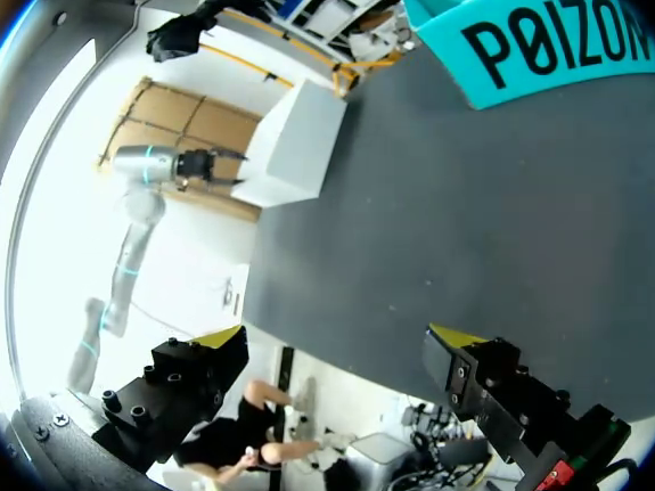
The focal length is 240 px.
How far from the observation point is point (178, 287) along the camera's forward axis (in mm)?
1380

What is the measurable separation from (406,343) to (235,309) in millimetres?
1259

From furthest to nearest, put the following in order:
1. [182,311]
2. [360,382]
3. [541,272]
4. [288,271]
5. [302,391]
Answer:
[302,391] → [182,311] → [360,382] → [288,271] → [541,272]

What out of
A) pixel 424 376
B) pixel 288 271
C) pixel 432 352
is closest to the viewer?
pixel 432 352

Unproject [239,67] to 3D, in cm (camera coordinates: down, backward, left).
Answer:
(-155.6, -159.6, 79.0)

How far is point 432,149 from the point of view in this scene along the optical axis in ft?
1.041

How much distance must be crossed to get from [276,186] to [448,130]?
394mm

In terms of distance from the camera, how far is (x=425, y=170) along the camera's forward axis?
1.054 ft

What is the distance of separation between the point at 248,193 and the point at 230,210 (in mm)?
932

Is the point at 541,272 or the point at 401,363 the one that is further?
the point at 401,363

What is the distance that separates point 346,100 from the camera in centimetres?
59.3

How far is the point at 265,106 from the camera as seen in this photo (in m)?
1.723

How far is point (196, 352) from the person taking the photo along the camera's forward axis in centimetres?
7.1

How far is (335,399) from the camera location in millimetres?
1272

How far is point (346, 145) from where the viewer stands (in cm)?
52.3

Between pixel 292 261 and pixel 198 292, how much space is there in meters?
1.216

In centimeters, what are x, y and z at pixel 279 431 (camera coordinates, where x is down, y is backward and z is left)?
(154.5, -154.7, 41.7)

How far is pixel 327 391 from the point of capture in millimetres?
1345

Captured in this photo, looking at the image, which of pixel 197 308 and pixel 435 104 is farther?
pixel 197 308

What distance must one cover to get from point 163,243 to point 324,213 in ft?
4.459

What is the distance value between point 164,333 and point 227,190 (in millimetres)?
1069

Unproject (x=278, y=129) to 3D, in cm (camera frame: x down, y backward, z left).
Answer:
(-27.9, -52.7, 12.0)
